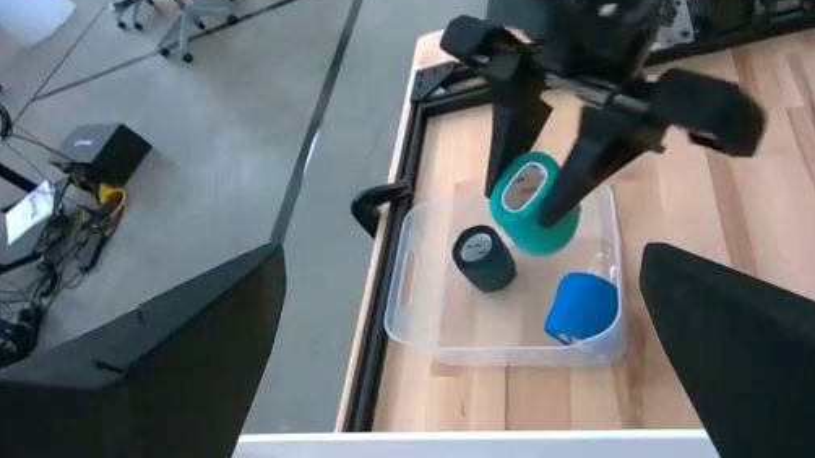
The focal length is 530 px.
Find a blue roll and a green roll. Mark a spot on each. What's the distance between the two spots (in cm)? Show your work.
Blue roll: pixel (580, 311), depth ≈ 41.7 cm
Green roll: pixel (528, 200), depth ≈ 30.7 cm
Difference across the image ≈ 11.4 cm
Depth difference = 41.7 − 30.7 = 11.0 cm
Distance = √(difference across the image² + depth difference²) = √(11.4² + 11.0²) = 15.8 cm
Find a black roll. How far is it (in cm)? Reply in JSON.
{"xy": [482, 259], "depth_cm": 46.9}
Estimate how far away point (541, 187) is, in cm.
30.0
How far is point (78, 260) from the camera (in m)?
2.542
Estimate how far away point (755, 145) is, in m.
0.247
